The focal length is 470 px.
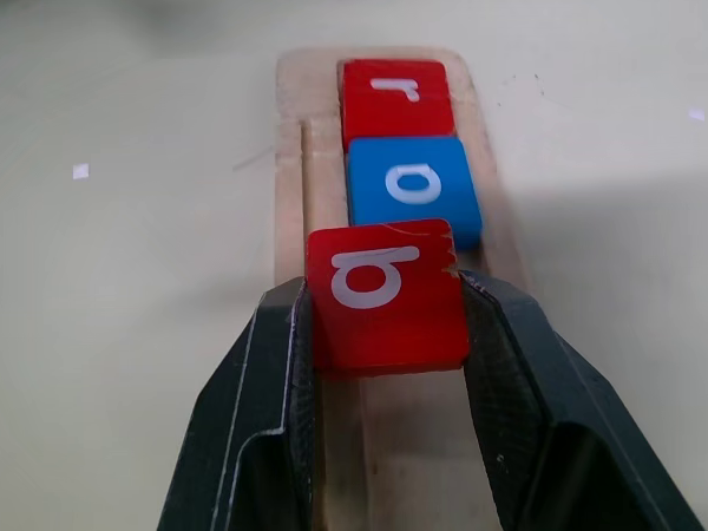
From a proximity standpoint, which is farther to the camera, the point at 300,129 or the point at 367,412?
the point at 300,129

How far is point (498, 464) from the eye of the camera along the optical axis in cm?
7.2

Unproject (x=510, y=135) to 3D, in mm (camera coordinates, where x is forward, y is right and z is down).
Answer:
(139, 46, -39)

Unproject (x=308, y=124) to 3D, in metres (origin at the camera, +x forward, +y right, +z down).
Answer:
(0.137, -0.013, -0.042)

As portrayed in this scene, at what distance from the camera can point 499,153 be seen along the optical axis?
13.6 centimetres

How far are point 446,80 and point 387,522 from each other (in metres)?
0.12

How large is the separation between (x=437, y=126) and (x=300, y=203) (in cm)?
4.3

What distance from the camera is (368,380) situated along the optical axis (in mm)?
102

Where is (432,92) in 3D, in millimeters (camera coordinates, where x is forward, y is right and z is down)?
(136, 23, -50)

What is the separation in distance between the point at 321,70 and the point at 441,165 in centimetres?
5.6

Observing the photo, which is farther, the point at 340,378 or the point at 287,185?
the point at 287,185

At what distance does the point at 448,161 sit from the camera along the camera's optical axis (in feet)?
0.40

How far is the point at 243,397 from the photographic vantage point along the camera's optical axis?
63mm

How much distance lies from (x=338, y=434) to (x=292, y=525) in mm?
29

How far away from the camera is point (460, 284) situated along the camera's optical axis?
9.3cm

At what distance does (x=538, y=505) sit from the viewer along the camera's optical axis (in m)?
0.07

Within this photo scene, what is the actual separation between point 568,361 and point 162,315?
8.5 cm

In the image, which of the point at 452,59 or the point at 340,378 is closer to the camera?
the point at 340,378

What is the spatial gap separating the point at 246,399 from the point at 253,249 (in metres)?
0.06

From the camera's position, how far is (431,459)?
0.09 m

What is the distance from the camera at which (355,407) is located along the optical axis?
0.324 feet
